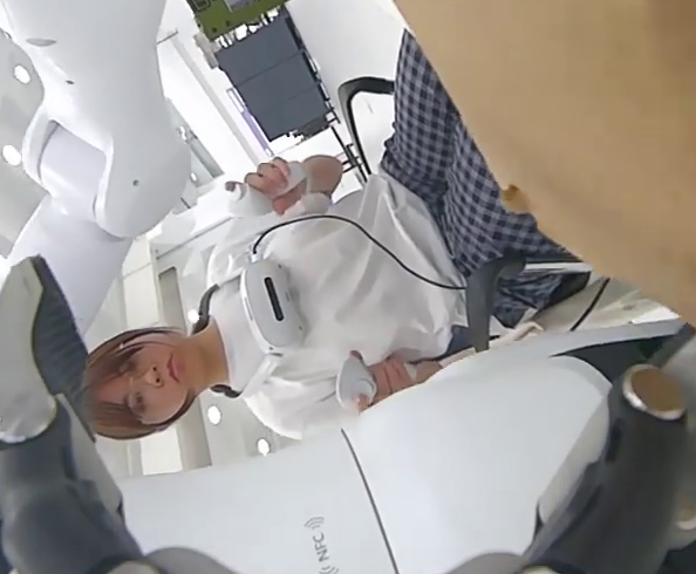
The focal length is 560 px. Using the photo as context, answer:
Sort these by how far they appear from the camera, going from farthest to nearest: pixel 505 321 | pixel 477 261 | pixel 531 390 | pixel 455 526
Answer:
pixel 505 321 > pixel 477 261 > pixel 531 390 > pixel 455 526

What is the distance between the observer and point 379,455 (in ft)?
1.357

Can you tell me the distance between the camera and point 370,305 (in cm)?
89.5

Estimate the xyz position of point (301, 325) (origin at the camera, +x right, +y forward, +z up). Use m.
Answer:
(-0.076, 0.893, -0.058)

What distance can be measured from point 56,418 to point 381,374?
2.725 feet

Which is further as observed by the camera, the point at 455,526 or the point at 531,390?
the point at 531,390

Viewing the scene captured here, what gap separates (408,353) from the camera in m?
0.912

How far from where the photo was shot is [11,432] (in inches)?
3.23

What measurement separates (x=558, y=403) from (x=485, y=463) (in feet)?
0.236

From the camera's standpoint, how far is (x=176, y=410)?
0.890 metres

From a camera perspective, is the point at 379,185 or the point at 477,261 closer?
the point at 477,261

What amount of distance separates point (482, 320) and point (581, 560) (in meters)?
0.771

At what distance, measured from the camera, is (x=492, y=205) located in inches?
28.08

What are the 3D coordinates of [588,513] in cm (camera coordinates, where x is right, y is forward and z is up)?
(3.0, 7.0, -2.8)

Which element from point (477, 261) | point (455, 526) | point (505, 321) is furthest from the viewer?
point (505, 321)

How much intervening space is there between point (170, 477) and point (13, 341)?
385 millimetres

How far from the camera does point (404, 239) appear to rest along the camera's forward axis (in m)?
0.882

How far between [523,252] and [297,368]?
39.7cm

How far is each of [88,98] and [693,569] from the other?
34.9cm

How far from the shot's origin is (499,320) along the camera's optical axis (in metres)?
0.903

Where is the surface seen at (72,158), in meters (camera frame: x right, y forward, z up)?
(-0.194, 0.383, 0.089)

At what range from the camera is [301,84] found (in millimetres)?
5078

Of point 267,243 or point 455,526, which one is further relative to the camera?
point 267,243
